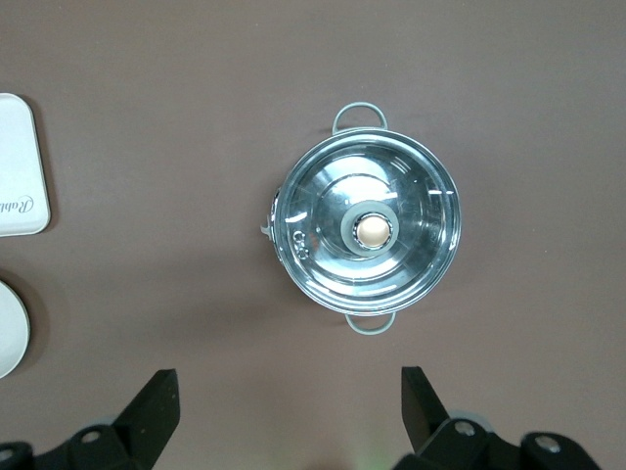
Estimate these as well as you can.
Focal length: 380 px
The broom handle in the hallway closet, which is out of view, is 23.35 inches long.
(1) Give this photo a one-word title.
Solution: Cookware
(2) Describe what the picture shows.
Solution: A pot with a clear lid sits on a plain brownish-grey surface, with two white objects partly in view at the left and black gripper fingers at the bottom.
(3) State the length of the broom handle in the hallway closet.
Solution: 23.35 inches
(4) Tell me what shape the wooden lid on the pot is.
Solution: The lid is round, but it's clear rather than wooden.
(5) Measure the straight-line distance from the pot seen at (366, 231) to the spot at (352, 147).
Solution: 129 mm
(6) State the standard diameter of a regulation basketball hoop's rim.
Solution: A regulation basketball rim is 18 inches (about 46 cm) in diameter.
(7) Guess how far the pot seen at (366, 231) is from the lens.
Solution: 439 mm
